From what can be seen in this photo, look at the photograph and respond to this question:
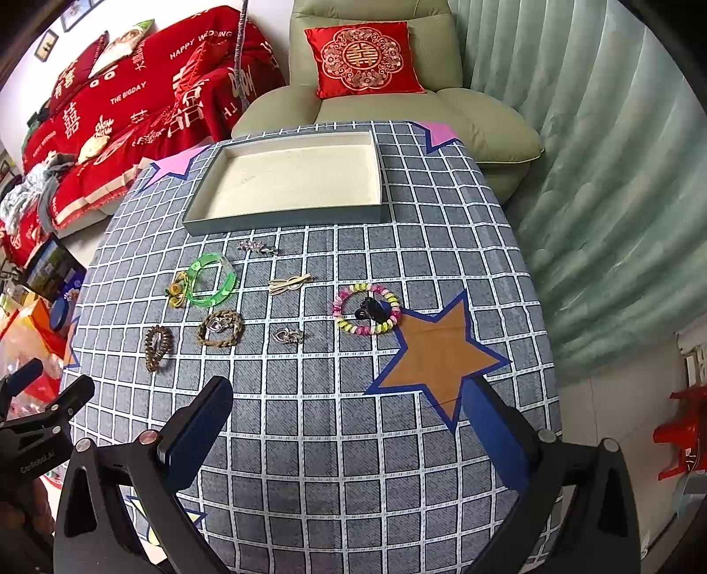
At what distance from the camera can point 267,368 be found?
270mm

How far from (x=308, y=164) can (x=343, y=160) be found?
60mm

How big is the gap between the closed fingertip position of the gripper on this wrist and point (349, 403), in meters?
0.14

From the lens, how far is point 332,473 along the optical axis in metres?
0.22

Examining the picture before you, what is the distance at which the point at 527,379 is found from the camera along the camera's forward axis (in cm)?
24.6

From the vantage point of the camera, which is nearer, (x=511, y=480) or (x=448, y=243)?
(x=511, y=480)

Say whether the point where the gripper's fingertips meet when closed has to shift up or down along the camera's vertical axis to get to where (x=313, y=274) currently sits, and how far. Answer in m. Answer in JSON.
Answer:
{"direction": "up", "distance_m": 0.069}

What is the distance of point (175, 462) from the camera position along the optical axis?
6.2cm

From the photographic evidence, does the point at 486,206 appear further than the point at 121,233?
No

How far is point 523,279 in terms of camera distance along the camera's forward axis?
11.90 inches

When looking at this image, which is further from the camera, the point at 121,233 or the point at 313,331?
the point at 121,233

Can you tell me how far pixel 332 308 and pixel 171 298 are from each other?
216 mm

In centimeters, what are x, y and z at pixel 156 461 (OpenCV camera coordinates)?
(-5.9, 4.9, 5.7)

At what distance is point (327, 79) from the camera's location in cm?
74.8

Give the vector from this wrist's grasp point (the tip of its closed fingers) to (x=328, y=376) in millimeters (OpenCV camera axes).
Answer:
(-20, 39, 136)

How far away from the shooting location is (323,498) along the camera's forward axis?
20.9 centimetres

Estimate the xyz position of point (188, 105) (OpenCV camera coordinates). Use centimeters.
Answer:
(-54.7, -67.7, 63.3)

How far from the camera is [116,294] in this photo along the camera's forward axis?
32.3 cm

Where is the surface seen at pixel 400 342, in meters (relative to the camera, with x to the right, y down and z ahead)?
(0.056, 0.043, 0.276)

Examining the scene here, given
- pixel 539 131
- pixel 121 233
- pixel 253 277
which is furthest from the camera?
pixel 539 131

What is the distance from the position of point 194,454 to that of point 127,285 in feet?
1.31

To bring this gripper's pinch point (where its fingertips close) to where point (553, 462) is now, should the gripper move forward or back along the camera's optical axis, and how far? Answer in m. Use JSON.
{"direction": "back", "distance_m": 0.077}

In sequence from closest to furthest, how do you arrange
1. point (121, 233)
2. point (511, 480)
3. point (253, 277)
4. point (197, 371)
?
point (511, 480) < point (197, 371) < point (253, 277) < point (121, 233)

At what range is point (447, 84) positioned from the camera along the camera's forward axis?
2.705 ft

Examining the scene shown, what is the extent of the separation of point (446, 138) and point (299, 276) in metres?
0.41

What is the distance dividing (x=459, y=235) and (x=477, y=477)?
0.979ft

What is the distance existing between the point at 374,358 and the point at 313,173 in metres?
0.30
